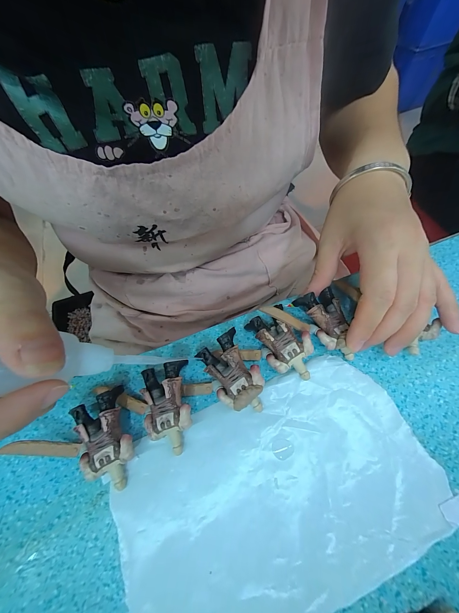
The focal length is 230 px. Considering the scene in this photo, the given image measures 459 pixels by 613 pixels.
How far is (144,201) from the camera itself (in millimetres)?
181

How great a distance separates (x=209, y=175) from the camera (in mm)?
177

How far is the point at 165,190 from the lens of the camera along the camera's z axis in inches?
6.92

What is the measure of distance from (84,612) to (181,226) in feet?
0.84

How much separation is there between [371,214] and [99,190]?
0.19 meters

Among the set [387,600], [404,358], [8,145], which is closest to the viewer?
[387,600]

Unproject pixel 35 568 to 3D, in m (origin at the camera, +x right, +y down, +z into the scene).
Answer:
(-0.113, 0.152, 0.135)

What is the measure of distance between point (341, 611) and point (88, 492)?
160mm

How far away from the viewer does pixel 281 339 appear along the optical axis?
6.97 inches

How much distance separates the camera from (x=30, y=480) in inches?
6.14

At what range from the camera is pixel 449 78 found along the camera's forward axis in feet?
1.56

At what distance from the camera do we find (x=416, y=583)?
0.12 meters

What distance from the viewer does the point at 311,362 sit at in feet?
0.60

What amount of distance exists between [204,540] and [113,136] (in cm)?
25.3

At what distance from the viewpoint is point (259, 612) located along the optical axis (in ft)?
0.40

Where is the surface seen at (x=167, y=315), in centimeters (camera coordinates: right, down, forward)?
(-8.5, 1.2, 31.7)

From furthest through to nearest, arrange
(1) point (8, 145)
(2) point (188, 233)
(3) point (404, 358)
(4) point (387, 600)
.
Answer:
1. (2) point (188, 233)
2. (3) point (404, 358)
3. (1) point (8, 145)
4. (4) point (387, 600)

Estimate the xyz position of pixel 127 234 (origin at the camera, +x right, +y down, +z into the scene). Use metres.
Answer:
(-0.091, -0.064, 0.207)

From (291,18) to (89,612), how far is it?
1.174 ft

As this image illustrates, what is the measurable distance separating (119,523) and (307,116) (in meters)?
0.32

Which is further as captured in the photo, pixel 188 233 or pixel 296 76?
pixel 188 233

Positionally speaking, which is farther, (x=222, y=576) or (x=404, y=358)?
(x=404, y=358)
